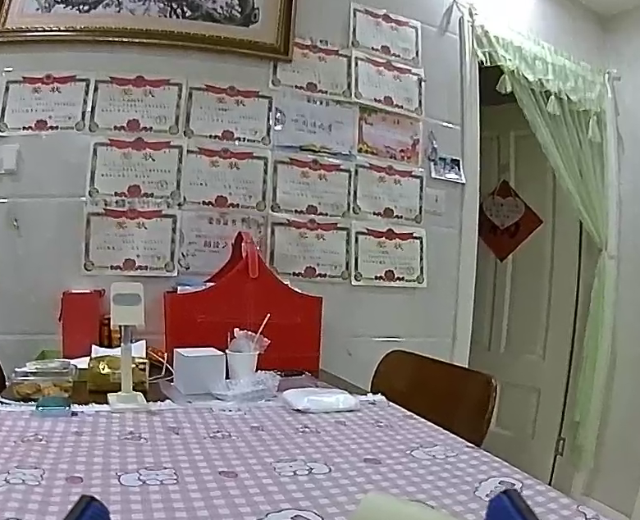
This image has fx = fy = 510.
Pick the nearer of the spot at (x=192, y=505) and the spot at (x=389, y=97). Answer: The spot at (x=192, y=505).
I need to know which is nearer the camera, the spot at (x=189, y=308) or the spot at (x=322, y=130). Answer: The spot at (x=189, y=308).
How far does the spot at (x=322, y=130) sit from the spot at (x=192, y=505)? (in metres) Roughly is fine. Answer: 1.3 meters.
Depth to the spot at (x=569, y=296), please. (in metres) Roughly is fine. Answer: 2.3 meters.
